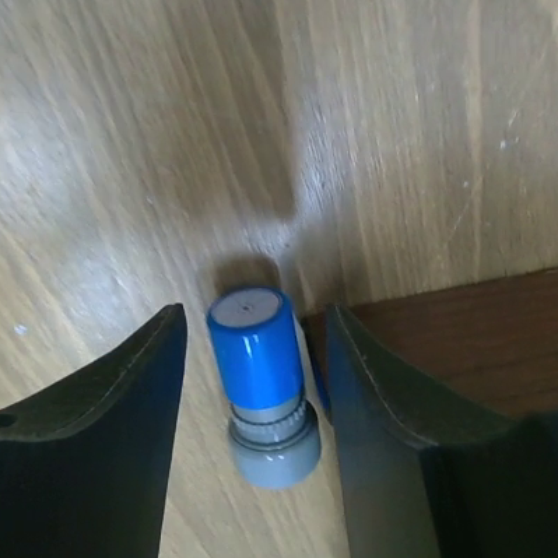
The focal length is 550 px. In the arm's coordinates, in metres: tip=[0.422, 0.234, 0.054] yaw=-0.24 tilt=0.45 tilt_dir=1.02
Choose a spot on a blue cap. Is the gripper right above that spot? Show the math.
Blue cap: at (249, 320)
Spot straight below the gripper: (241, 255)
Offset right in the picture ≈ 0.001 m
Offset up in the picture ≈ -0.011 m
Picture right, in the arm's axes = (cos(yaw), sin(yaw)) = (cos(-0.24), sin(-0.24)) = (0.971, -0.238)
Picture up, in the arm's axes = (-sin(yaw), cos(yaw)) = (0.238, 0.971)
Move = offset right · picture right + offset up · picture up = 0.001 · (0.971, -0.238) + (-0.011) · (0.238, 0.971) = (-0.002, -0.011) m
Goal = tip + move = (0.422, 0.234) + (-0.002, -0.011) = (0.420, 0.223) m
Distance to move = √((-0.002)² + (-0.011)²) = 0.011 m
Lined up (within 0.02 m)? 0.011 < 0.02, so yes
